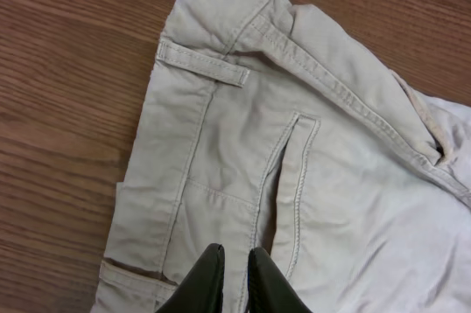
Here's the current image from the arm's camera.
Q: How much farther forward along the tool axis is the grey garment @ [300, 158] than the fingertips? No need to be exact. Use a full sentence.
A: The forward distance from the fingertips along the approach axis to the grey garment @ [300, 158] is 10 cm.
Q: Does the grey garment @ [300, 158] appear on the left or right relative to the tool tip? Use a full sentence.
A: From the hand's current position, the grey garment @ [300, 158] is to the right.
